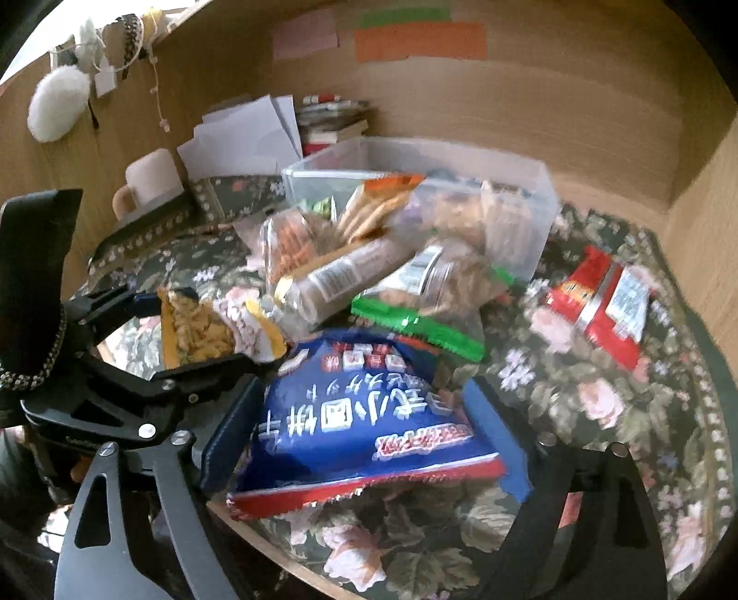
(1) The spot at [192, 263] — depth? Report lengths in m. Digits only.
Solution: 0.258
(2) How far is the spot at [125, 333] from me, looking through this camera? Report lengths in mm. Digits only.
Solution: 211
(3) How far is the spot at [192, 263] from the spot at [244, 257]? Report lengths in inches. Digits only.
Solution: 2.3
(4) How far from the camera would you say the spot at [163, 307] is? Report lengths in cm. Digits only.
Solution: 13.4
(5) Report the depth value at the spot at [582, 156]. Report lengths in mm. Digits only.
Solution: 270
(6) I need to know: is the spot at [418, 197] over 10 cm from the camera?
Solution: yes
